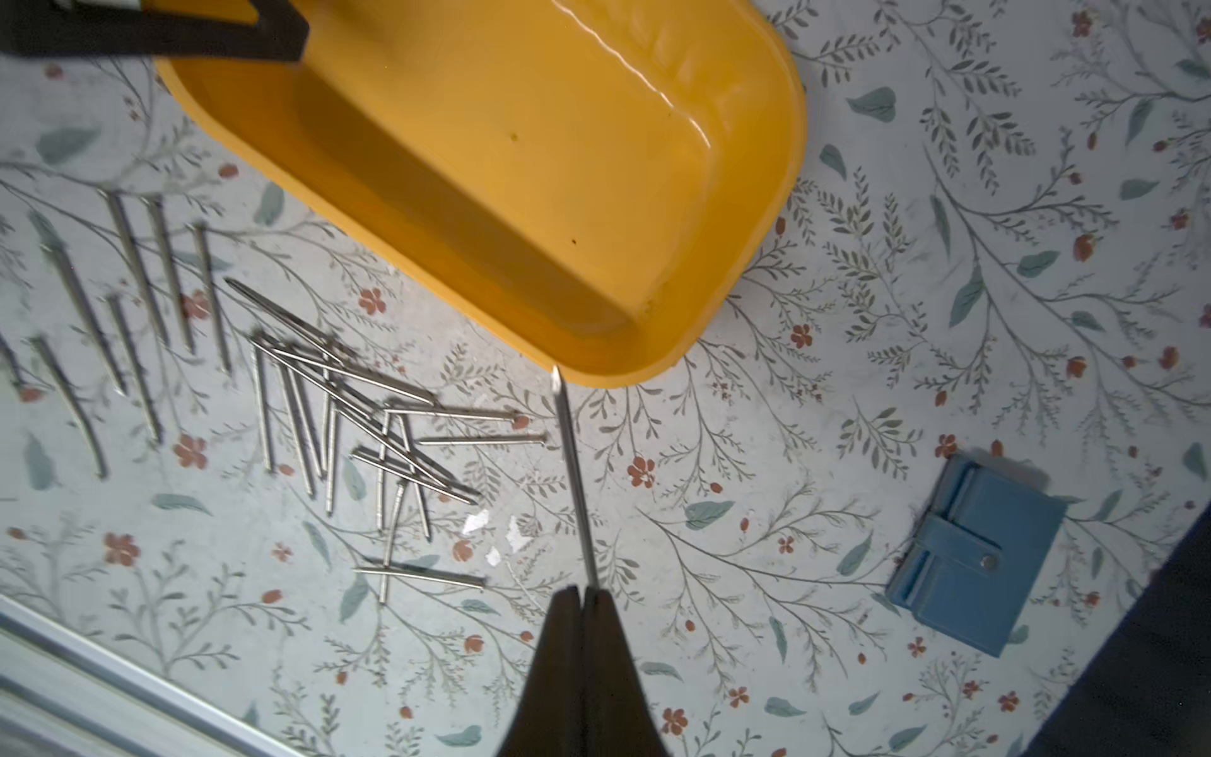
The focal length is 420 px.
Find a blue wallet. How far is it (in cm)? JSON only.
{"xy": [977, 556], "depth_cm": 27.6}
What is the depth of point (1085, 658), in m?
0.323
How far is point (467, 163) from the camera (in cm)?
22.9
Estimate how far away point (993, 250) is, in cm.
27.6
